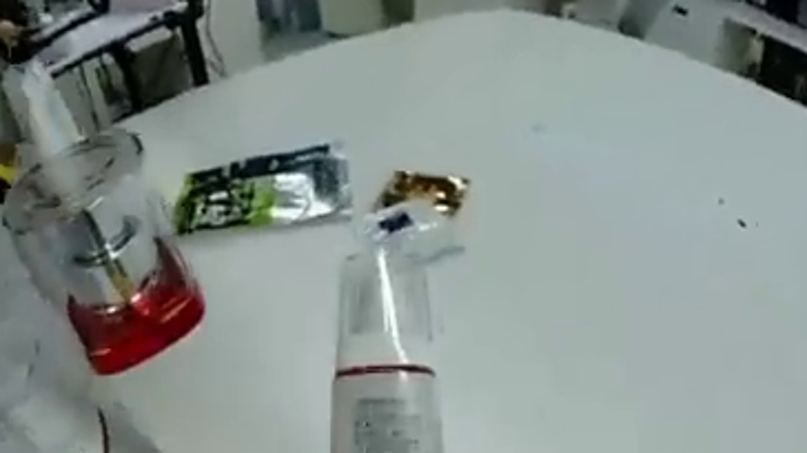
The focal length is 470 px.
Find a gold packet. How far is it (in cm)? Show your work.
Location: (442, 189)
Edges: (384, 188), (463, 196)
Apparent size = √((463 - 384)² + (196 - 188)²) = 79 px
Actual size ≈ 6.4 cm
Distance from the camera = focal length · actual size / apparent size = 470 · 6.4 / 79 = 38.1 cm
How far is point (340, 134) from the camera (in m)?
0.466
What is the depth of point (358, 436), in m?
0.107
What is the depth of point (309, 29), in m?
3.800
